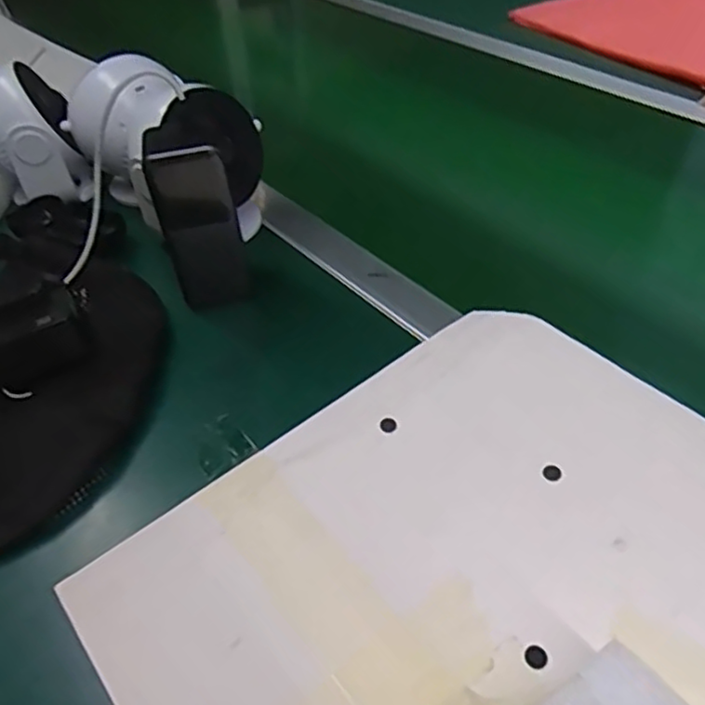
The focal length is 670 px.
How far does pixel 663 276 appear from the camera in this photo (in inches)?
55.27

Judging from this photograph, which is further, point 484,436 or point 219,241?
point 219,241

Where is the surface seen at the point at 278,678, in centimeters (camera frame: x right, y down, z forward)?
(-3.5, 15.3, 31.4)

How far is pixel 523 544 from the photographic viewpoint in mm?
356

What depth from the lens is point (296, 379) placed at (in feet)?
1.51

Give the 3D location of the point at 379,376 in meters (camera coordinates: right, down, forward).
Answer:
(0.018, 0.016, 0.454)

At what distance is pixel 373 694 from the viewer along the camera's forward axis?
30.4 centimetres

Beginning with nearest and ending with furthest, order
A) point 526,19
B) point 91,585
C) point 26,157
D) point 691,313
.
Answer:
point 91,585 → point 26,157 → point 526,19 → point 691,313

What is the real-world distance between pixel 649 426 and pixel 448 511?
5.58 inches

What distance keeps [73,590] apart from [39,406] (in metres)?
0.15

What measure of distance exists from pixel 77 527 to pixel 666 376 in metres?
1.31

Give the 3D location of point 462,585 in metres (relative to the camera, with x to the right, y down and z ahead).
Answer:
(0.056, 0.118, 0.339)

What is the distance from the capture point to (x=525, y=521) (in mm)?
367

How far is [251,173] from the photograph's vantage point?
574mm

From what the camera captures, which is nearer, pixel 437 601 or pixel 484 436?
pixel 437 601

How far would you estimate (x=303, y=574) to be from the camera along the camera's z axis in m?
0.35

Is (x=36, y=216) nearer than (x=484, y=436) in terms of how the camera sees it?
No

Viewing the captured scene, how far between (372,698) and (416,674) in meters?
0.02

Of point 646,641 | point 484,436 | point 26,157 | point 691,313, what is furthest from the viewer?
point 691,313

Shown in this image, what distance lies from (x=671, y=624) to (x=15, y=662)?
1.058 ft

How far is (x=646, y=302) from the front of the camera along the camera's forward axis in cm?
143.6

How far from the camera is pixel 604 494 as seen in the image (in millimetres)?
376

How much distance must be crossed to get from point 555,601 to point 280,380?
224 mm
